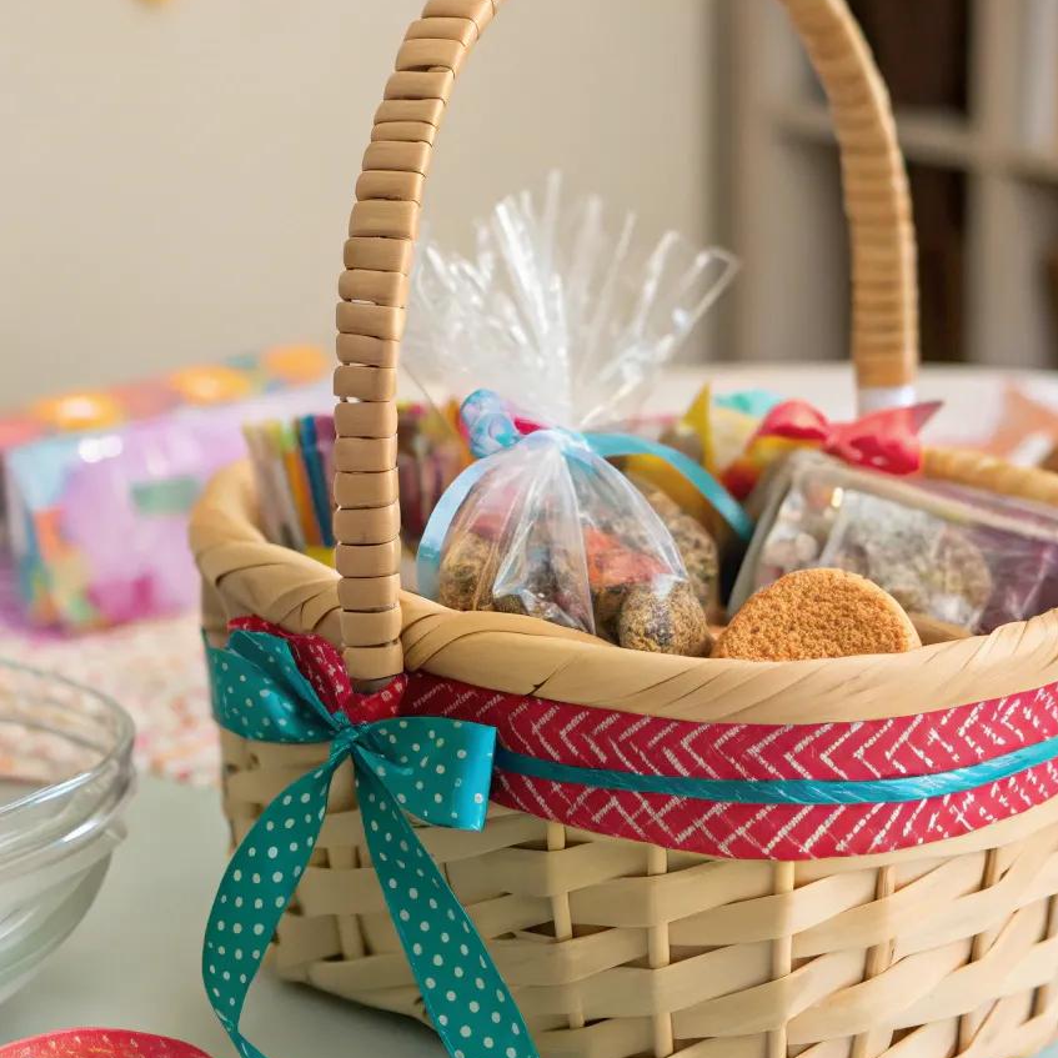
What's the range from the camera to point (417, 660)? Answer in meters. Digits only. 0.993
How far into the scene is the teal polka dot bow, counting from the camera? Answer in meters. Digits only. 1.004
depth of the cookie at pixel (817, 620)
Answer in meters. Digits only. 1.015
I'm trying to tell which is farther from the camera, the tied cellophane bundle or point (615, 748). tied cellophane bundle
Point (1038, 982): less than 0.7 m from camera? no
How far is point (583, 896) from where the picture was taken? Answer in meters. Digits only. 0.982
